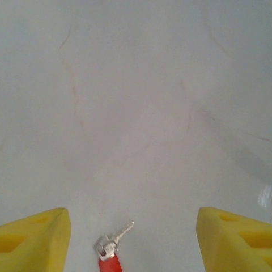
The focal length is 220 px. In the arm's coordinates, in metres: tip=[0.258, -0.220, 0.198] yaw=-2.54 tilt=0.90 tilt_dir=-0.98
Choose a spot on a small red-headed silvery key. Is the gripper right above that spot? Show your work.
Small red-headed silvery key: pixel (110, 255)
Going straight down, the gripper lands at: (132, 234)
Offset right in the image: about -0.026 m
Offset up in the image: about -0.021 m
Image right, in the arm's axes = (cos(yaw), sin(yaw)) = (cos(-2.54), sin(-2.54)) = (-0.824, -0.566)
Image up, in the arm's axes = (-sin(yaw), cos(yaw)) = (0.566, -0.824)
Move = offset right * image right + offset up * image up = -0.026 * (-0.824, -0.566) + (-0.021) * (0.566, -0.824) = (0.010, 0.032) m
Target = tip + move = (0.258, -0.220) + (0.010, 0.032) = (0.268, -0.188) m
Length of the move = sqrt(0.010^2 + 0.032^2) = 0.034 m
Lined up (within 0.02 m)? 0.034 >= 0.02, so no
